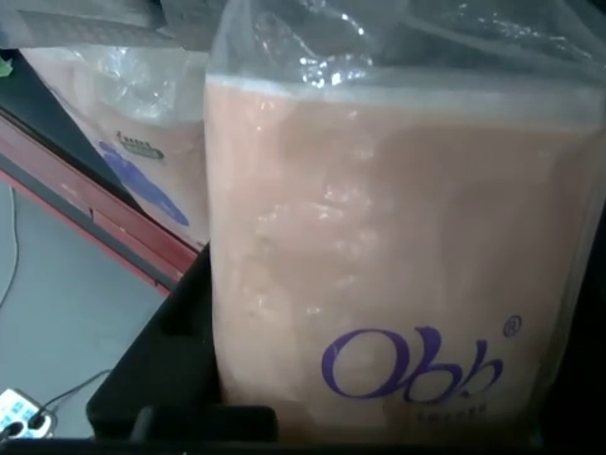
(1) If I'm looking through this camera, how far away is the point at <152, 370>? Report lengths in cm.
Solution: 7.6 cm
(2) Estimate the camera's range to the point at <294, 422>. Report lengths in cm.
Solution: 7.2 cm
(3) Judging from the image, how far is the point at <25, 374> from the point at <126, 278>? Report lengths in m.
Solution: 0.396 m
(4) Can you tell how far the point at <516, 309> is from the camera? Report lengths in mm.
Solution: 62 mm
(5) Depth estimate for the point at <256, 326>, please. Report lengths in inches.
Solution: 2.7 in
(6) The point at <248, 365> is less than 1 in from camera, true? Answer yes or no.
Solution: No
